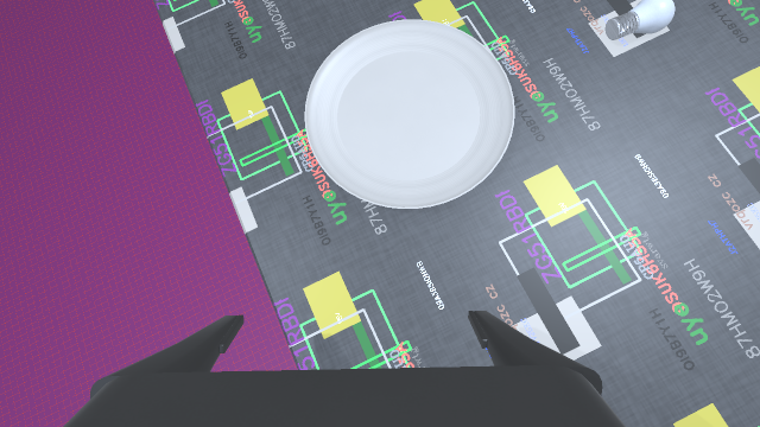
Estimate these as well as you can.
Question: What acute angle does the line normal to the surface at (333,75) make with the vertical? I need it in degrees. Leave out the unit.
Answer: 18

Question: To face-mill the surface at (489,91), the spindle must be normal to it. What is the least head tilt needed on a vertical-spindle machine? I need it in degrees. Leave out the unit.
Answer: 17

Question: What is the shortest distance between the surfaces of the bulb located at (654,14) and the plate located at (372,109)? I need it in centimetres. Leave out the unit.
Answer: 7.5

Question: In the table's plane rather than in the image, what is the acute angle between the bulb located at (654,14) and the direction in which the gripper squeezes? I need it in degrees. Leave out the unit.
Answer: 20

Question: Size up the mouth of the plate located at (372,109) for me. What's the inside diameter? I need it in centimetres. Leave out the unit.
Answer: 13.4

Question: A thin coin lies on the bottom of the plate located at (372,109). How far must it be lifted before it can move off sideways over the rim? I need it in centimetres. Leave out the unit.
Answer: 0.7

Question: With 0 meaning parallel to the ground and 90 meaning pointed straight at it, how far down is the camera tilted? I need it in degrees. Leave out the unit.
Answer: 75

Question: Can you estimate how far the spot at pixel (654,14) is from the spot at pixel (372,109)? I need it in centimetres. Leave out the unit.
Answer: 18.8

